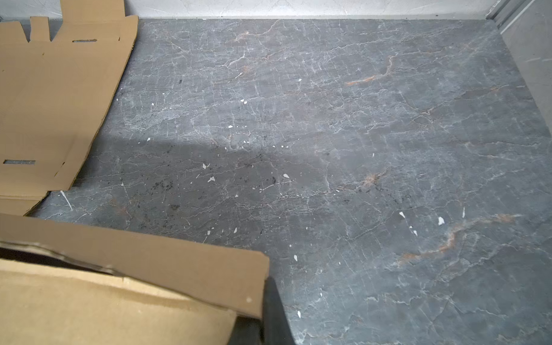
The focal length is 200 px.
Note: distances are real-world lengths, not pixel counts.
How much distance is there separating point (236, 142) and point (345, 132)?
0.573ft

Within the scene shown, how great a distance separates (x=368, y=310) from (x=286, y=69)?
36.5cm

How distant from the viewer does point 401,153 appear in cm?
31.6

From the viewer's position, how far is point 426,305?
245 millimetres

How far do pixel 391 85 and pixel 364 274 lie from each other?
0.29m

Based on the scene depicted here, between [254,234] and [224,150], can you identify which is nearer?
[254,234]

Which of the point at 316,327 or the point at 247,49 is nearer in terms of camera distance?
the point at 316,327

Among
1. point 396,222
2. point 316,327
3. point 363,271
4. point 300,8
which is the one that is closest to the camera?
point 316,327

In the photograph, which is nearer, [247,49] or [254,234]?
[254,234]

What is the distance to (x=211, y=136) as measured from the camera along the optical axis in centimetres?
32.5

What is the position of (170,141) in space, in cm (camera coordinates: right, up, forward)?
(-17.4, 4.7, 32.1)

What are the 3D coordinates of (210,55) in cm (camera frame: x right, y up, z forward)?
(-13.2, 21.7, 39.1)

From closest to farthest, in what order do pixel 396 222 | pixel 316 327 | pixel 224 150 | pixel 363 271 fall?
1. pixel 316 327
2. pixel 363 271
3. pixel 396 222
4. pixel 224 150

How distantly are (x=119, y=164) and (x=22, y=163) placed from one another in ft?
0.56

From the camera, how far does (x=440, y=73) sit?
373 millimetres

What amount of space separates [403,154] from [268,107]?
0.724ft

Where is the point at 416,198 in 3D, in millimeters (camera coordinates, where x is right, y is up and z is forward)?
(191, -33, 291)

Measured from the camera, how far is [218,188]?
29.3cm

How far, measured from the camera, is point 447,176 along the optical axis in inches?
11.94

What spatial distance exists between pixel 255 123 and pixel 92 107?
29.9 centimetres

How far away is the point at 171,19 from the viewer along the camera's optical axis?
43.0 cm

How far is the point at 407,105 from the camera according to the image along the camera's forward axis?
0.35 metres

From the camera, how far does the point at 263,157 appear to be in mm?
311
